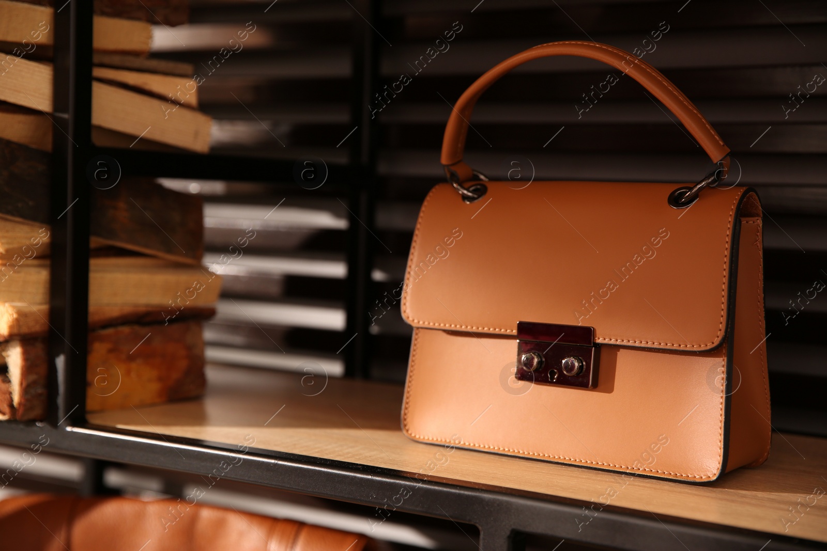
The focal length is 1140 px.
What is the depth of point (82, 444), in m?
0.780
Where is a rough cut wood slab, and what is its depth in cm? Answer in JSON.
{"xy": [153, 84], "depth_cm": 86.1}
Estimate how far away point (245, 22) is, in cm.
106.1
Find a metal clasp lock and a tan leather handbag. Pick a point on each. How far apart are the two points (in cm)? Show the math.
Metal clasp lock: at (556, 355), depth ≈ 72.1 cm
Tan leather handbag: at (591, 309), depth ≈ 71.6 cm
Difference across the image ≈ 3.5 cm
Depth difference = 72.1 - 71.6 = 0.5 cm
Total distance = √(difference across the image² + depth difference²) = √(3.5² + 0.5²) = 3.5 cm
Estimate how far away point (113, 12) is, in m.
0.853
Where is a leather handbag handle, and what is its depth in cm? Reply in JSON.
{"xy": [578, 50], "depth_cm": 75.3}
